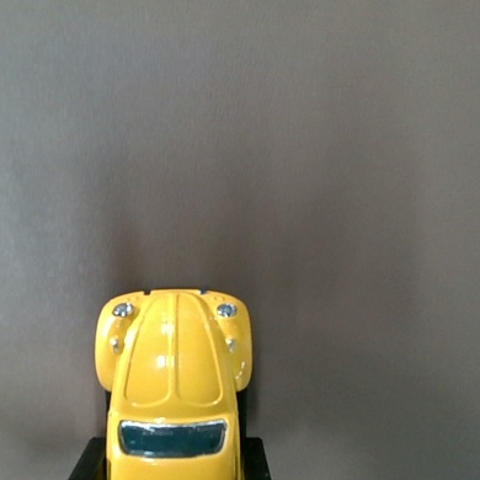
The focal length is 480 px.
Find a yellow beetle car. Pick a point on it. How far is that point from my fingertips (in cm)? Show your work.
Where the fingertips would meet: pixel (174, 462), depth ≈ 16.4 cm
Yellow beetle car: pixel (171, 347), depth ≈ 13.2 cm
Ahead = object depth − fingertip depth = 13.2 − 16.4 = -3.2 cm
Right of the fingertips ≈ 0.1 cm
Down from the fingertips ≈ -4.4 cm
Straight-line distance = √(ahead² + right² + down²) = √((-3.2)² + 0.1² + (-4.4)²) = 5.4 cm
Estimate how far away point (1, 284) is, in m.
0.152
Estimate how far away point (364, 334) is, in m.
0.166
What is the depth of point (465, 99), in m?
0.158
